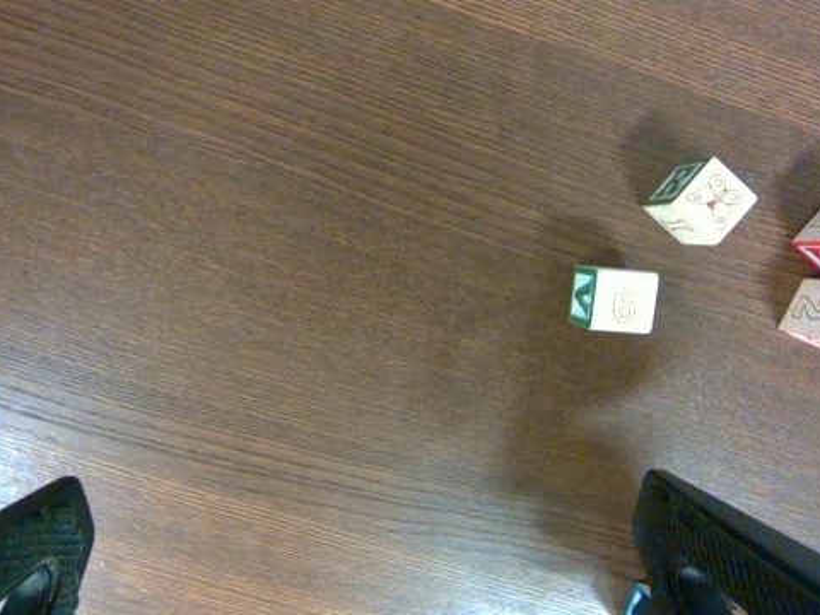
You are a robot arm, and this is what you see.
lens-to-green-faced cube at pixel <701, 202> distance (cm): 26.1
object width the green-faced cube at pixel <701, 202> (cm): 4.0
